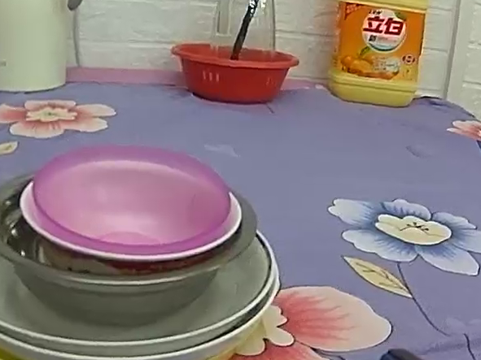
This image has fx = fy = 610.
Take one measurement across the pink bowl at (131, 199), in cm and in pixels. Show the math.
Actual size ~ 11.1 cm
Opposite edges: (20, 197), (241, 215)
Apparent size = sqrt((241 - 20)**2 + (215 - 197)**2) = 222 px
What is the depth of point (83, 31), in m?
0.937
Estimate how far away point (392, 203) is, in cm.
51.7
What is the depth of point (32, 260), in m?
0.266
